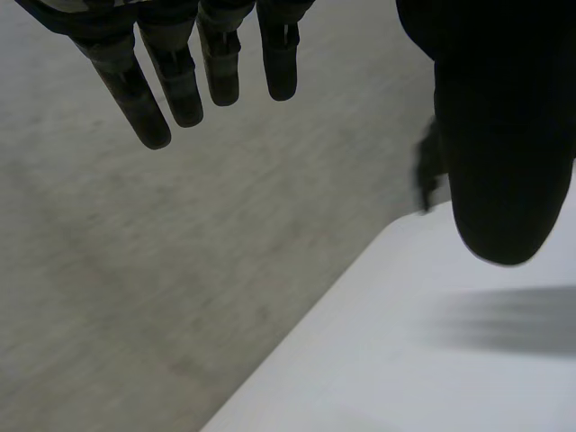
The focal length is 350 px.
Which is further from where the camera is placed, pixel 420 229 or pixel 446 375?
pixel 420 229

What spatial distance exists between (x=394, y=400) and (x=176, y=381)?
0.426 metres

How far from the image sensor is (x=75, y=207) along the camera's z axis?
634mm

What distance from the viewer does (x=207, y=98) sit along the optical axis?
31.50 inches

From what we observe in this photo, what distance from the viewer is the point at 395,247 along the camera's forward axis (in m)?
0.776

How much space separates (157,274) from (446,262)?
1.686 ft

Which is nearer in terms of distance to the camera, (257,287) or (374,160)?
(257,287)

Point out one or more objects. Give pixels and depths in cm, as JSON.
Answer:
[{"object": "grey concrete wall", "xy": [136, 297], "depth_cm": 64.4}]

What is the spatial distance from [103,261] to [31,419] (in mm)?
258

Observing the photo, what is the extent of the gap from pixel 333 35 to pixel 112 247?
2.728 feet

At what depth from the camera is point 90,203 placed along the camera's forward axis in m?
0.646

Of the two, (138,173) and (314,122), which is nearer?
(138,173)

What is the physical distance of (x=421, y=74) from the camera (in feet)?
3.852

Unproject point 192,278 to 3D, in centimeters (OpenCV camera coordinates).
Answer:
(-19.1, 11.8, 69.7)

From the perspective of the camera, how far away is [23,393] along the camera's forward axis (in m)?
0.541

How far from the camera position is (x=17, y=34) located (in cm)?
65.8

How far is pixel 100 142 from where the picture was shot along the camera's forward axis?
0.680 meters

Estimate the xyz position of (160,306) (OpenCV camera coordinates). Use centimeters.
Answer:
(-24.0, 16.4, 65.9)
